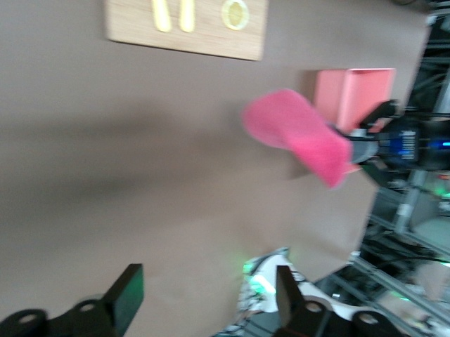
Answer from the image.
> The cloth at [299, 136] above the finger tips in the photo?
yes
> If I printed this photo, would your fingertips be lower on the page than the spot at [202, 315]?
no
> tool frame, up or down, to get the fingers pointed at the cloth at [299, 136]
up
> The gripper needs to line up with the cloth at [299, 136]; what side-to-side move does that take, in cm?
11.0 right
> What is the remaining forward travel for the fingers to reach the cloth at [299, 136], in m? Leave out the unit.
0.222
